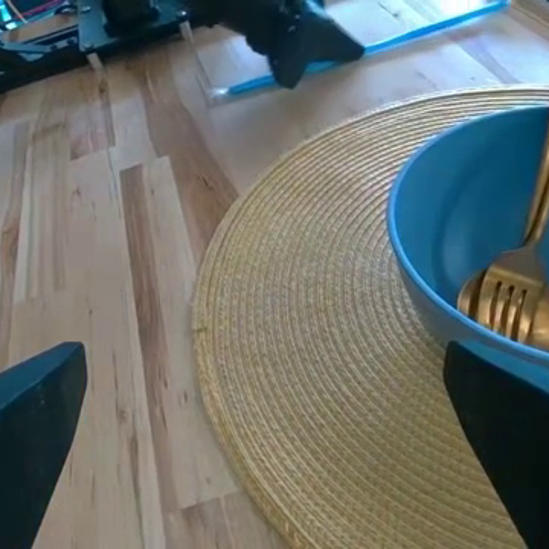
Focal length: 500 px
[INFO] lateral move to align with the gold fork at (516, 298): 0.129 meters to the right
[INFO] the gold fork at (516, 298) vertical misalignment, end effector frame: 0.037 meters down
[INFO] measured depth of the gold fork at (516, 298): 0.236 meters
